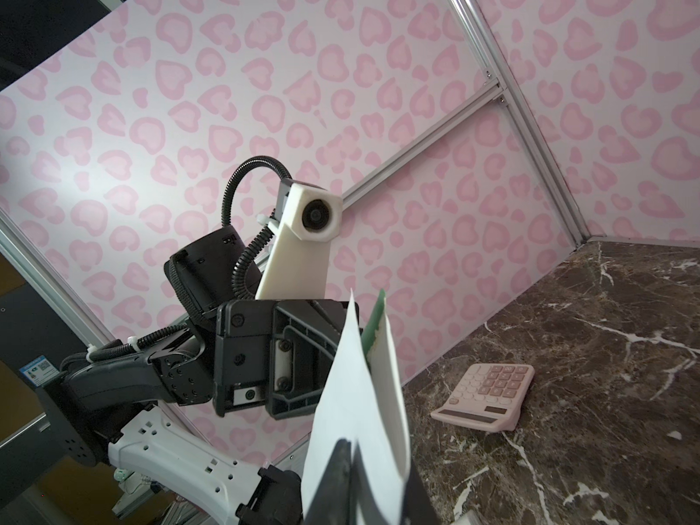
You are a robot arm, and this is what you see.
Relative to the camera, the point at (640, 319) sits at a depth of 403 mm.
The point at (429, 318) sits 723 mm from the camera.
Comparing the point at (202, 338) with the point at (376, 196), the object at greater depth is the point at (376, 196).
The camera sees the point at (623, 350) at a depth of 383 mm.
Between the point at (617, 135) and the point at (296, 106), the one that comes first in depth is the point at (617, 135).
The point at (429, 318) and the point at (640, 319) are 394 mm apart.
